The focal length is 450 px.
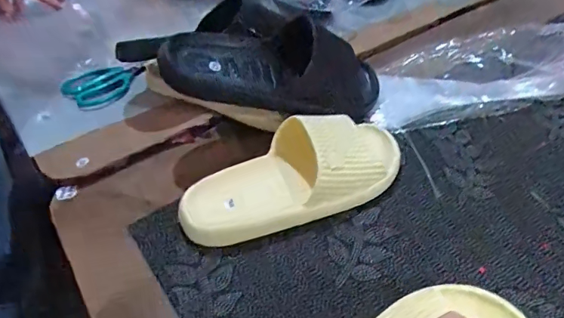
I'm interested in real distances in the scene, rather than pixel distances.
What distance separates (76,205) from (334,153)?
0.277 meters

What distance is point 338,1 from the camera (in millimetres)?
701

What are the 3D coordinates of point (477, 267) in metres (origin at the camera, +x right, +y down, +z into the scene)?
(0.182, 0.101, 0.411)

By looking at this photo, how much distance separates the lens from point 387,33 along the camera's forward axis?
746 millimetres

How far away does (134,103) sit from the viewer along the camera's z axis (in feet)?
1.935

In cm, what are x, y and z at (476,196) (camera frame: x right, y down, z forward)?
(20.9, 4.1, 47.5)

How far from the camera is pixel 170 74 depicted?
505 mm

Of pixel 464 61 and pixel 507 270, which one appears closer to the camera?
pixel 507 270

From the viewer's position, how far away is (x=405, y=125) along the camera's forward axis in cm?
55.3

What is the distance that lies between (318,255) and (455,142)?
0.777 feet

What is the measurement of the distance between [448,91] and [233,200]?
33.2cm

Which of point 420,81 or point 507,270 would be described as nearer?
point 507,270

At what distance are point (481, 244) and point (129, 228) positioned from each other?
347 mm

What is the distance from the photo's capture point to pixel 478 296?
0.358 metres

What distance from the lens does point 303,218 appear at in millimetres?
445

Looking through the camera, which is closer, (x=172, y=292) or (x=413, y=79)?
(x=172, y=292)

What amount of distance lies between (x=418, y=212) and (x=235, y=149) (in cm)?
21.5

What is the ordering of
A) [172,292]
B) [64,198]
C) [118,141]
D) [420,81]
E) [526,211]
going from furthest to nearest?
[420,81], [118,141], [64,198], [526,211], [172,292]

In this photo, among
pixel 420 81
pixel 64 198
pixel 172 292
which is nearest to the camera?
pixel 172 292

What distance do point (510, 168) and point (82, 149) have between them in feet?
1.642

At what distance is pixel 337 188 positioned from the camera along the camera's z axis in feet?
1.479

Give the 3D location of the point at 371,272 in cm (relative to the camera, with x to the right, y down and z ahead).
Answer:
(8.3, 10.6, 41.6)

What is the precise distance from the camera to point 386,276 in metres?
0.412
